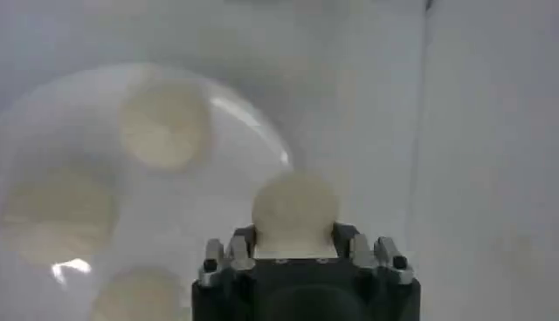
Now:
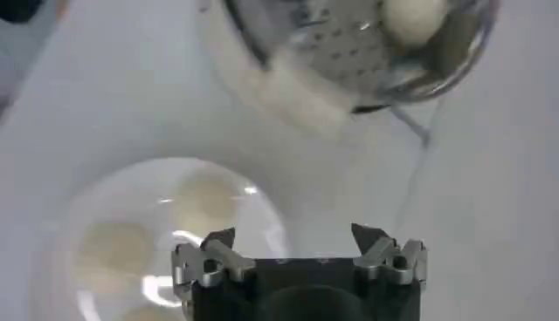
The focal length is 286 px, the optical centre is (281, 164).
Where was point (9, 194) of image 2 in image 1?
out of view
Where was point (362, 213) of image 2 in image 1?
[424, 73]
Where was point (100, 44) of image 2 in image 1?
out of view
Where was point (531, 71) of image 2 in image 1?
out of view
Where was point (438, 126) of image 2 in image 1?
out of view
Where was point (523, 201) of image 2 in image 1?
out of view
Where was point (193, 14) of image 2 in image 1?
out of view
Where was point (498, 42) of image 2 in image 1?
out of view
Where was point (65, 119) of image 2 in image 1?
out of view
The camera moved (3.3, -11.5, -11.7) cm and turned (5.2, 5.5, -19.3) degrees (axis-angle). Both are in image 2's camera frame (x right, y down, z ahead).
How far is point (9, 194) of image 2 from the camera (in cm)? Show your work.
In image 1: out of view, so can't triangulate
Depth by eye ≈ 31.2 cm
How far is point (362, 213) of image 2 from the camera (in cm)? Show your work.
In image 1: (424, 73)
Lens distortion: small
With the camera's turn undone = (424, 73) rotated by (-5.2, -5.5, 19.3) degrees = (406, 148)
Shift in y = 148 - 213 = -65 px
Pixels from centre = 148 - 164 = -16 px
Depth = (focal length * move down - pixels from centre * move ahead) / shift = (286 * (-11.5) - (-16) * (-11.7)) / (-65) = (-3289 - 187.2) / (-65) = -3476.2 / (-65) = 53.5 cm
